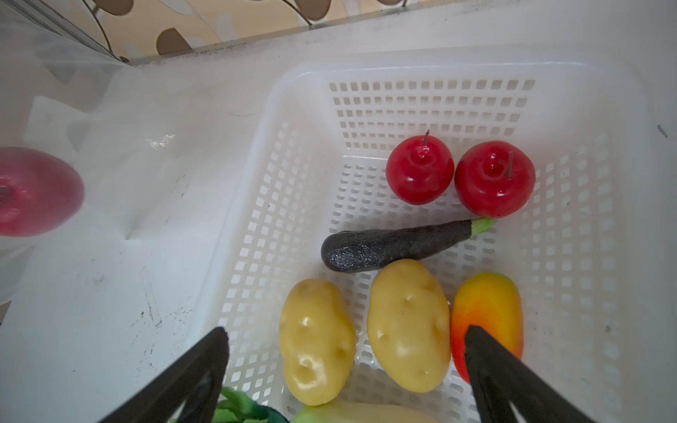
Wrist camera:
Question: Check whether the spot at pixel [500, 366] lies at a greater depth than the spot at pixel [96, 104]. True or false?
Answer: False

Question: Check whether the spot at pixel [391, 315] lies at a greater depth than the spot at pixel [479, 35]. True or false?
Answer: False

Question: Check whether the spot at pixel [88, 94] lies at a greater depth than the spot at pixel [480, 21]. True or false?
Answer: True

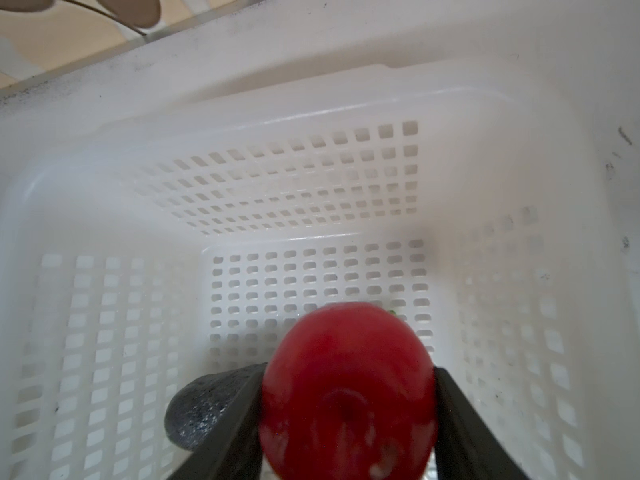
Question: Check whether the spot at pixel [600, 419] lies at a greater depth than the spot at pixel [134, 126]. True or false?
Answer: False

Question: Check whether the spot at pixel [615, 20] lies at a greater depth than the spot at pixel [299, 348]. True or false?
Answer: True

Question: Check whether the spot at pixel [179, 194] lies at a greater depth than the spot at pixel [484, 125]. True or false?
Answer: True

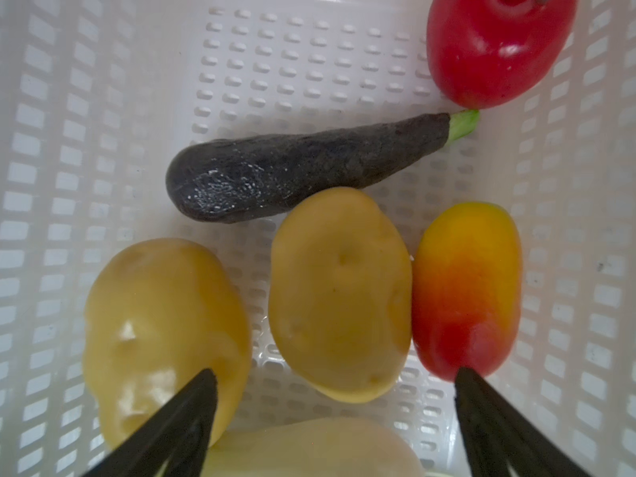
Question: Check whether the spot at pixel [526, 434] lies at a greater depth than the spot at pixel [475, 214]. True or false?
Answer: False

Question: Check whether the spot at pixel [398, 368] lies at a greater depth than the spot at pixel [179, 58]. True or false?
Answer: False

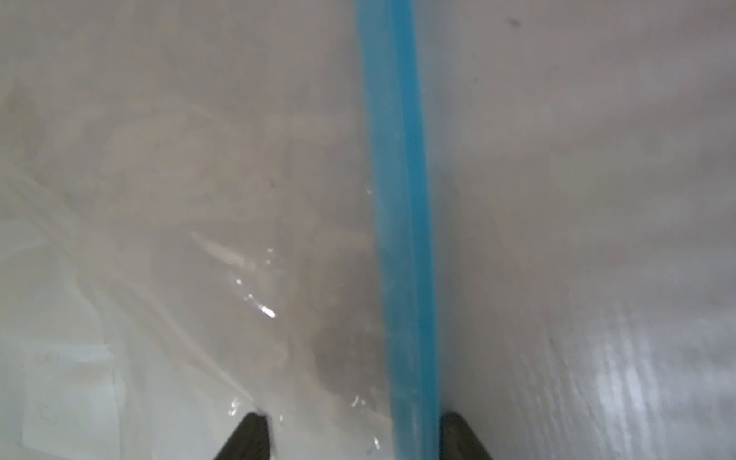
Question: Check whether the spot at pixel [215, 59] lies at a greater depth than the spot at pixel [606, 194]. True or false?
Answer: True

